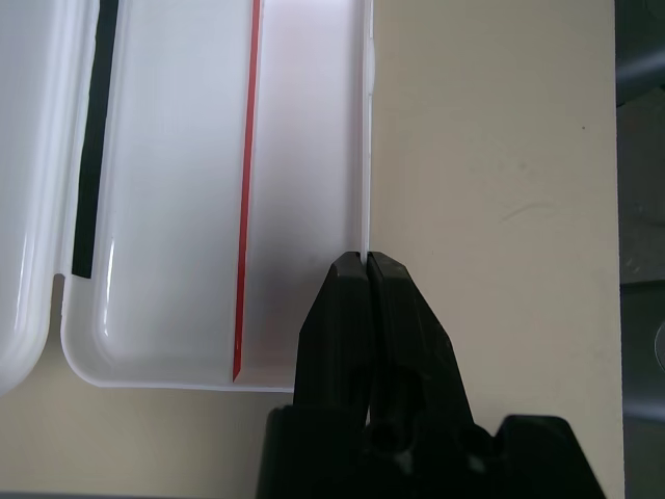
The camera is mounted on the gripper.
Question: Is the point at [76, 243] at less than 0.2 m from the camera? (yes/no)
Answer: yes

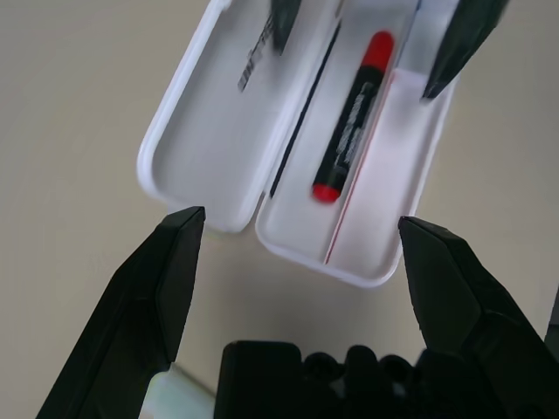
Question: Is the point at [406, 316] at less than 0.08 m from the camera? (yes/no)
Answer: no

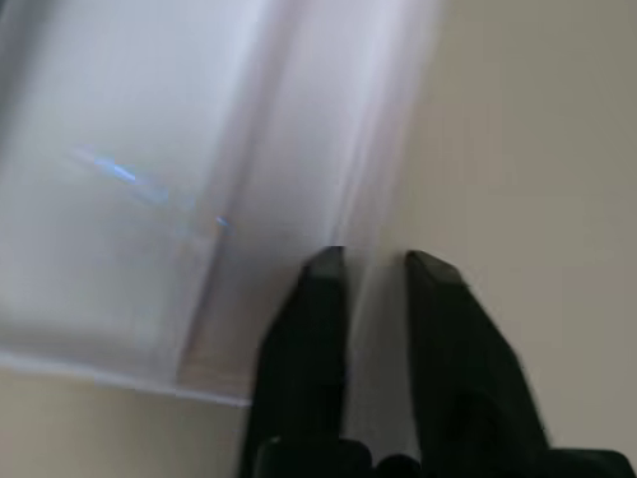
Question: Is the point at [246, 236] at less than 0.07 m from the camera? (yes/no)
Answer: no

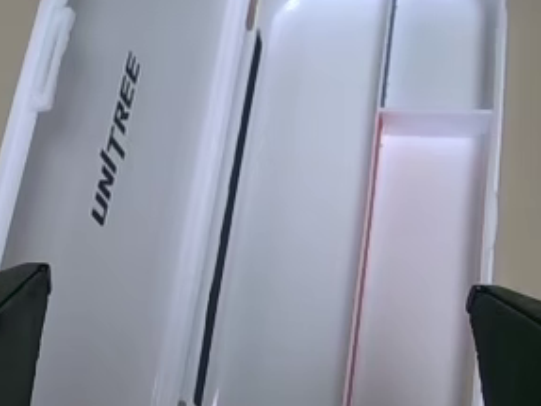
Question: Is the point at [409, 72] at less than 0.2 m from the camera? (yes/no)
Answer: no

